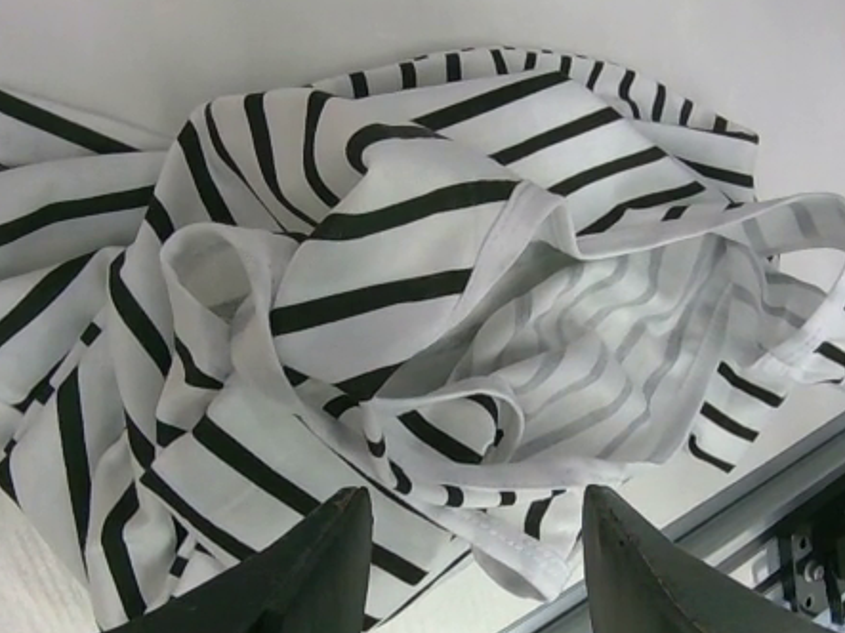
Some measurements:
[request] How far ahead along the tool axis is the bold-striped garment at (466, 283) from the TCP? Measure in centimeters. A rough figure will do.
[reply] Projected onto the approach axis, the distance from the fingertips to the bold-striped garment at (466, 283) comes to 5 centimeters.
